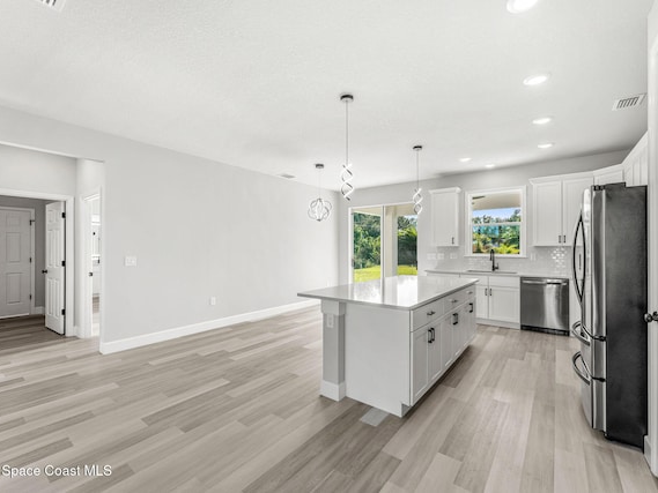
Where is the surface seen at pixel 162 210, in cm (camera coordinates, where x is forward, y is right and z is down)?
(461, -238, -51)

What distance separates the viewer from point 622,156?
4839 mm

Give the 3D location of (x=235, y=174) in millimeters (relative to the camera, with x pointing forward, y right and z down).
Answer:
(5639, -1637, -1250)

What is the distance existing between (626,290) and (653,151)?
874 millimetres

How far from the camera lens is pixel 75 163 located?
502cm

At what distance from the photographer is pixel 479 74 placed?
2.68 meters

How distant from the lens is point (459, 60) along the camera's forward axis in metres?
2.48

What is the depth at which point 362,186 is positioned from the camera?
753 centimetres

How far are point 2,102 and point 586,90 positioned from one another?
18.3 ft

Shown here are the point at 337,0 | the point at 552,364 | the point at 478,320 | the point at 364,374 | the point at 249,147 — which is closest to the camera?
the point at 337,0

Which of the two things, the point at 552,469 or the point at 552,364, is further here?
the point at 552,364

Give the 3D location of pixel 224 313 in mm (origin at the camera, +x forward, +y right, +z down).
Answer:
(5442, -1756, 1131)

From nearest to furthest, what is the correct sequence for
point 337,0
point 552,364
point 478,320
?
1. point 337,0
2. point 552,364
3. point 478,320

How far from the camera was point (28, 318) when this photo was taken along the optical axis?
19.8 feet

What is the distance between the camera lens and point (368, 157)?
5.10m

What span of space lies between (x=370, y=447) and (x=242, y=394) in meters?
1.32

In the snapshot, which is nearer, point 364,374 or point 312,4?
point 312,4

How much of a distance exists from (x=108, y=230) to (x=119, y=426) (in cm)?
257

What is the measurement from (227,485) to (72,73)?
3.29 metres

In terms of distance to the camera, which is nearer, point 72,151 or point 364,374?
point 364,374

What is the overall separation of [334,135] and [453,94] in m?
1.54

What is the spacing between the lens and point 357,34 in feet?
7.12

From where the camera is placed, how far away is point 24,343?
4476 millimetres
